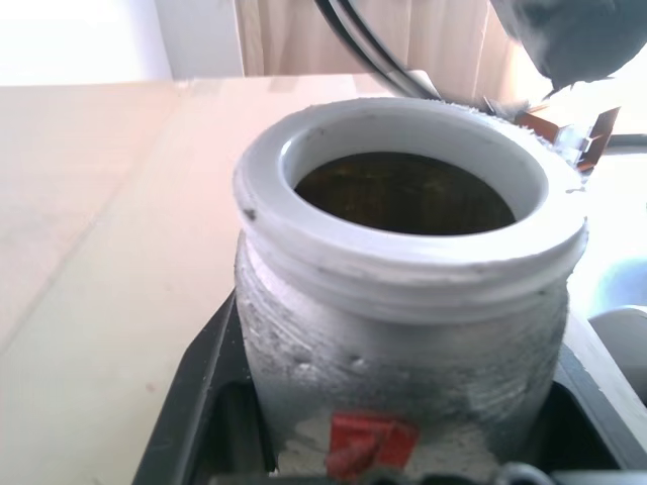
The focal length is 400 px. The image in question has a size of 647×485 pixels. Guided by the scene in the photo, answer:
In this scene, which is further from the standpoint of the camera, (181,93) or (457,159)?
(181,93)

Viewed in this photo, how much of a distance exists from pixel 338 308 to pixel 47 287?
0.287m

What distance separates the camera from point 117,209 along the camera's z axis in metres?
0.337

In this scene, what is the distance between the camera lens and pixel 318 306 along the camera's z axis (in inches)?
2.05

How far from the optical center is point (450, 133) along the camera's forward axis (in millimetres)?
62

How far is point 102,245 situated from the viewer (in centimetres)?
30.1

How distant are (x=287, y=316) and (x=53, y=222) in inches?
13.75

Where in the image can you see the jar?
(404,323)

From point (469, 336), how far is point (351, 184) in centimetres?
3.1

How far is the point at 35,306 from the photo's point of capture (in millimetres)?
252

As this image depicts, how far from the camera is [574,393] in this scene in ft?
0.202

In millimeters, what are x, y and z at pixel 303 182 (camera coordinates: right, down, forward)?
(-3, -10, 63)

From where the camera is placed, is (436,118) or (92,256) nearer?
(436,118)

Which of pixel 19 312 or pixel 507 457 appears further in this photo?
pixel 19 312

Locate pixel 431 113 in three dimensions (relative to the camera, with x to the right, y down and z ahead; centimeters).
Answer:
(1.6, -2.0, 6.1)

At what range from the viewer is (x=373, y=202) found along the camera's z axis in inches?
2.81

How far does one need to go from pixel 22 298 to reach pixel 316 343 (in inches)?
11.24

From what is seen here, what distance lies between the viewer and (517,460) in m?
0.066
